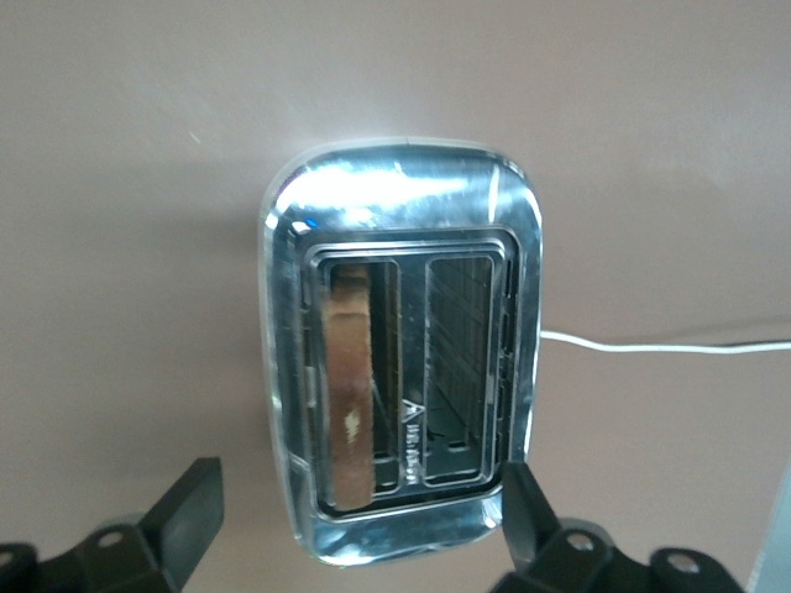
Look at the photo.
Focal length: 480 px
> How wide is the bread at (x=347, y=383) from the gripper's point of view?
2.2 centimeters
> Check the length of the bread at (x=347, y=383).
12.1 centimeters
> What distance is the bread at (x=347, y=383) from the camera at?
22.4 centimeters
